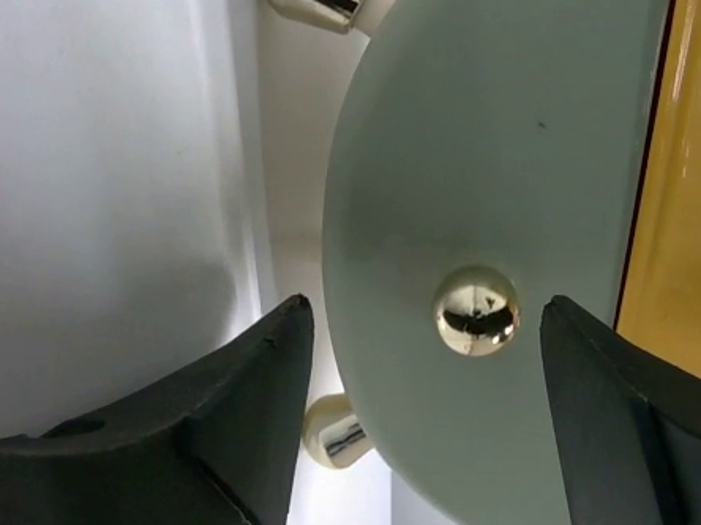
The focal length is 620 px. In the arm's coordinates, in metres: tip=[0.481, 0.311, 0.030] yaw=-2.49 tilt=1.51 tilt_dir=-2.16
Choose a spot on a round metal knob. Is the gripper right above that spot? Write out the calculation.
Round metal knob: at (477, 312)
Going straight down, the gripper lands at: (234, 301)
Gap right in the image ≈ 0.006 m
Gap up in the image ≈ -0.005 m
Image right, in the arm's axes = (cos(yaw), sin(yaw)) = (cos(-2.49), sin(-2.49)) = (-0.795, -0.606)
Image up, in the arm's axes = (-sin(yaw), cos(yaw)) = (0.606, -0.795)
Move = gap right × image right + gap up × image up = 0.006 × (-0.795, -0.606) + (-0.005) × (0.606, -0.795) = (-0.008, 0.000) m
Target = tip + move = (0.481, 0.311) + (-0.008, 0.000) = (0.473, 0.311) m
Length of the move = √((-0.008)² + 0.000²) = 0.008 m
Lined up (within 0.02 m)? 0.008 < 0.02, so yes
